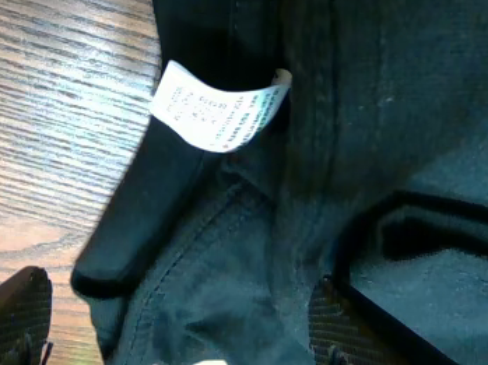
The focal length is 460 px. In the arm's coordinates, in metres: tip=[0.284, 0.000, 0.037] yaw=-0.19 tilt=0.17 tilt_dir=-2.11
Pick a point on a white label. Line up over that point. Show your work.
White label: pixel (217, 118)
Spot straight below the gripper: (189, 161)
Offset right in the image ≈ 0.007 m
Offset up in the image ≈ 0.021 m
Image right, in the arm's axes = (cos(yaw), sin(yaw)) = (cos(-0.19), sin(-0.19)) = (0.982, -0.189)
Image up, in the arm's axes = (-sin(yaw), cos(yaw)) = (0.189, 0.982)
Move = offset right × image right + offset up × image up = 0.007 × (0.982, -0.189) + 0.021 × (0.189, 0.982) = (0.011, 0.019) m
New position = tip + move = (0.284, 0.000) + (0.011, 0.019) = (0.295, 0.019) m
Length of the move = √(0.011² + 0.019²) = 0.022 m
Lined up before the move (within 0.02 m)? 0.022 ≥ 0.02, so no
